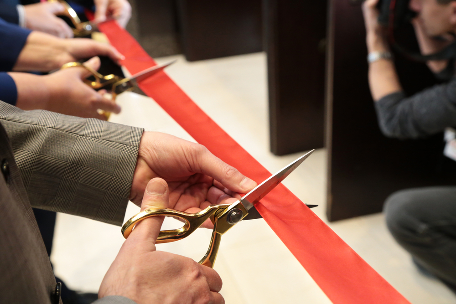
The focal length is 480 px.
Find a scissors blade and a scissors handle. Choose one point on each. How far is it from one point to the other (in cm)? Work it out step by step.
Scissors blade: at (271, 182), depth ≈ 52.5 cm
Scissors handle: at (172, 233), depth ≈ 49.7 cm
Difference in the image plane ≈ 11.6 cm
Depth difference = 52.5 − 49.7 = 2.8 cm
Total distance = √(difference in the image plane² + depth difference²) = √(11.6² + 2.8²) = 11.9 cm
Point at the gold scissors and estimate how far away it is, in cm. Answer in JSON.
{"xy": [215, 214], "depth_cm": 50.5}
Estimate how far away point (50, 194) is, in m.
0.558
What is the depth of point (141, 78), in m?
0.748
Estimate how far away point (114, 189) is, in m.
0.563
